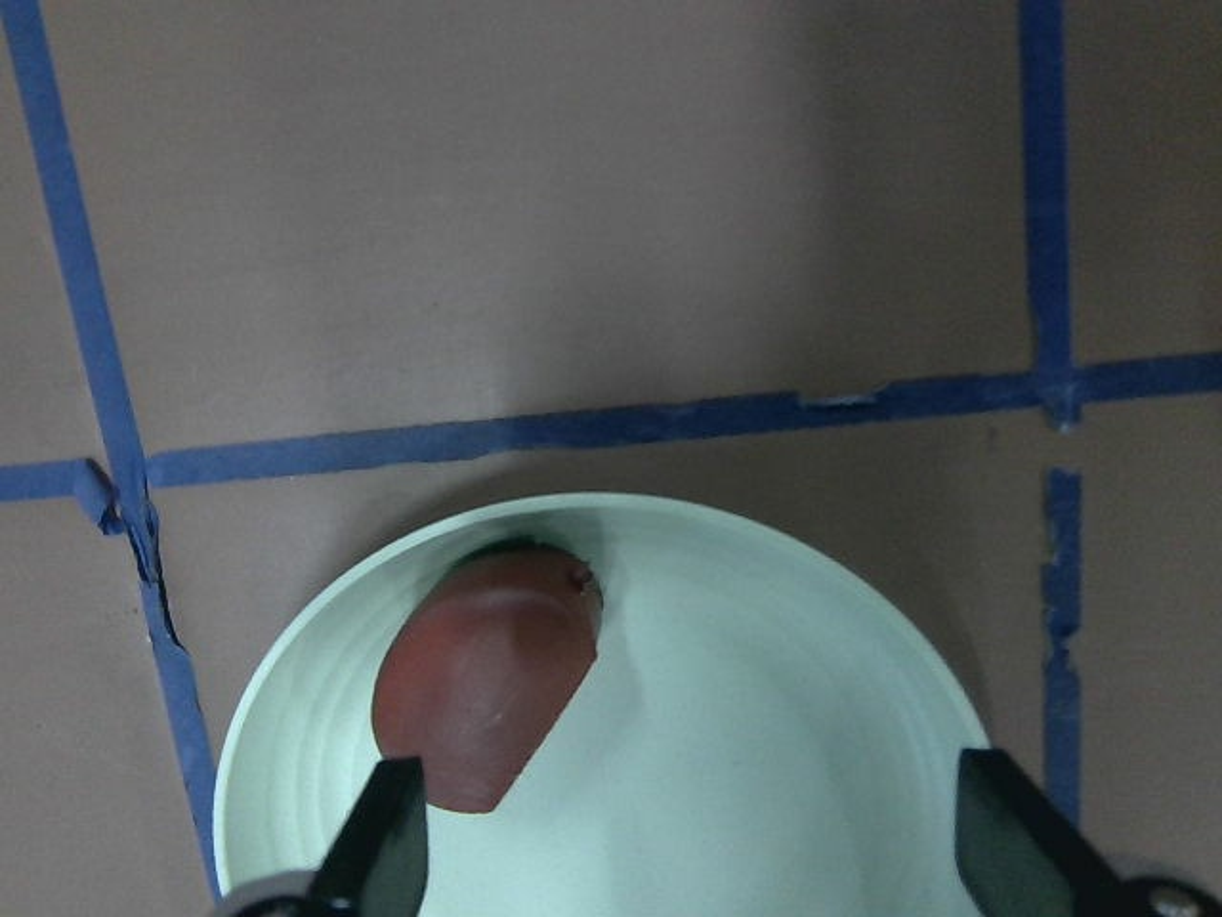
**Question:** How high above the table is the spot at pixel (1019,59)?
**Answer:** It's 0.0 centimetres up.

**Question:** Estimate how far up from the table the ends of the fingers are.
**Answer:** The tips are 7.6 centimetres up.

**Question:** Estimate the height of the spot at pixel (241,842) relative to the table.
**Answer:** It's 2.4 centimetres up.

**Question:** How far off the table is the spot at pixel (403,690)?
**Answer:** Its height is 4.5 centimetres.

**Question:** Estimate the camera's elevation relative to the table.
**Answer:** It's 22.0 centimetres up.

